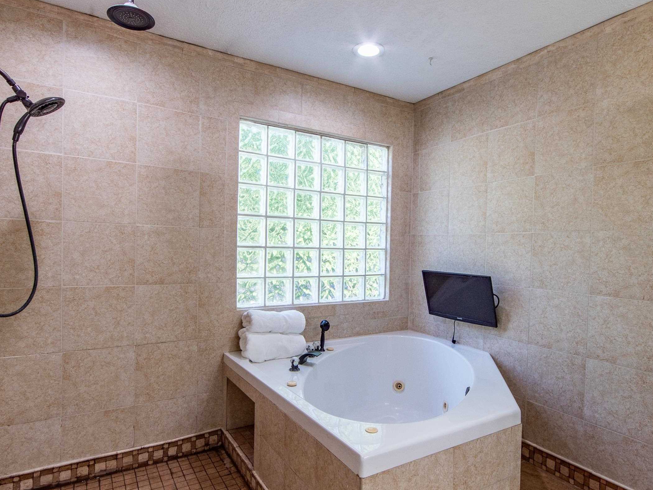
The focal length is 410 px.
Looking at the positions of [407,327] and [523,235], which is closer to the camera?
[523,235]

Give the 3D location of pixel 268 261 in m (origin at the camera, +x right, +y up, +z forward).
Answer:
(-0.39, -0.11, 2.87)

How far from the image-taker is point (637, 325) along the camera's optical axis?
6.32 ft

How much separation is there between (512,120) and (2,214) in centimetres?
289

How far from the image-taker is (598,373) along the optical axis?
6.85ft

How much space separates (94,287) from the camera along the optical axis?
232cm

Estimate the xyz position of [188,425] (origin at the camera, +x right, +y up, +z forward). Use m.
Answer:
(-0.84, -1.11, 2.58)

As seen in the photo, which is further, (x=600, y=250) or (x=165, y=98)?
(x=165, y=98)

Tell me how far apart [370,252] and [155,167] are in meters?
1.68

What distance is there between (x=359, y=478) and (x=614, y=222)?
1750 millimetres

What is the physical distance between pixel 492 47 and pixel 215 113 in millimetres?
1715

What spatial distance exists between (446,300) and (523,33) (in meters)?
1.71

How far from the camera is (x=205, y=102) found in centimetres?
261

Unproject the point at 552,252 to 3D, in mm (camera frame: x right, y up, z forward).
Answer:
(1313, -47, 2331)

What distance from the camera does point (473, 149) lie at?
113 inches

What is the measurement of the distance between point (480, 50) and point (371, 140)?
1.03 m

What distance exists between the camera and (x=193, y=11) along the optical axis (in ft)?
7.23

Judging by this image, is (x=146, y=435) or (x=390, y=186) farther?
(x=390, y=186)

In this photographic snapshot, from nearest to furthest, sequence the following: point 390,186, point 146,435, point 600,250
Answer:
point 600,250, point 146,435, point 390,186

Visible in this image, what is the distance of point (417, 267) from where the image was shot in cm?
334

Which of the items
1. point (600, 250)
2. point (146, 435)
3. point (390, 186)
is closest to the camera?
point (600, 250)

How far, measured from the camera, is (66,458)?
2.27 meters

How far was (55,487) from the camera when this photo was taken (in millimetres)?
2229
